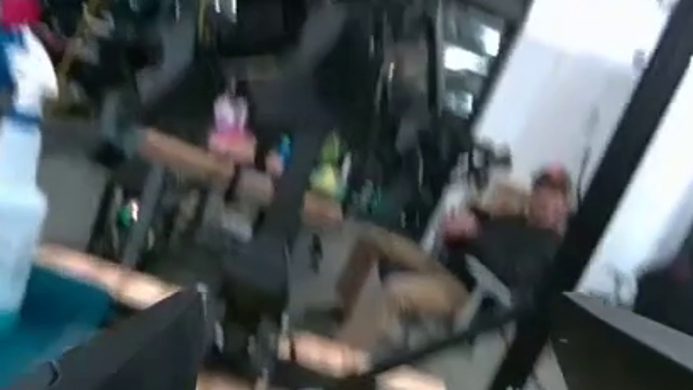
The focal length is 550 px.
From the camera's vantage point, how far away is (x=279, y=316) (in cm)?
70.8

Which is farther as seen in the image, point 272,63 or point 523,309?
point 523,309

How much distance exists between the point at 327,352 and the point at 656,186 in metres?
4.216

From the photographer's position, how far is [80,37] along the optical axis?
14.441ft

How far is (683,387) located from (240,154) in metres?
2.114

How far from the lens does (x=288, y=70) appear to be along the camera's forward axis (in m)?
0.251

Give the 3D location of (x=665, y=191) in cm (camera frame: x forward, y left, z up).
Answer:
(425.2, -245.9, 2.3)

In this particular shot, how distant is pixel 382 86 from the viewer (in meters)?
0.287

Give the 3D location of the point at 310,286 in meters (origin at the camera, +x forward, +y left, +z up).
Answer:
(3.036, 0.205, -0.512)

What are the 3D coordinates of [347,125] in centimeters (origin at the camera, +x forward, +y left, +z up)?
(28.0, 0.0, 3.5)

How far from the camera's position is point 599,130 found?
4.824 metres

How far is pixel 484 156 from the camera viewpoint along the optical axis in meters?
1.995

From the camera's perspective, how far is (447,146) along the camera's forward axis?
2009 millimetres

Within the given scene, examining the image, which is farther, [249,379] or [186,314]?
[249,379]

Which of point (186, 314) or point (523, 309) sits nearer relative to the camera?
point (186, 314)

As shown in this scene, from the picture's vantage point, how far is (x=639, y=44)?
462.4 centimetres

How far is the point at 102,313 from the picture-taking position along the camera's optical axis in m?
0.662

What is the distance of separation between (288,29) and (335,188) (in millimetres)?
1926

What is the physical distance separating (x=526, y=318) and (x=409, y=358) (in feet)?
0.522

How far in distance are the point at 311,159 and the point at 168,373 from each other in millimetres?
603

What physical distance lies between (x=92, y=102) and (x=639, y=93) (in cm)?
458.7

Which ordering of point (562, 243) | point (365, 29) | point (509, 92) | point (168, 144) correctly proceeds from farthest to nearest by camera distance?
point (509, 92), point (168, 144), point (562, 243), point (365, 29)

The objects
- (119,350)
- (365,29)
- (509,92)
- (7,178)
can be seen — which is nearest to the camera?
(119,350)
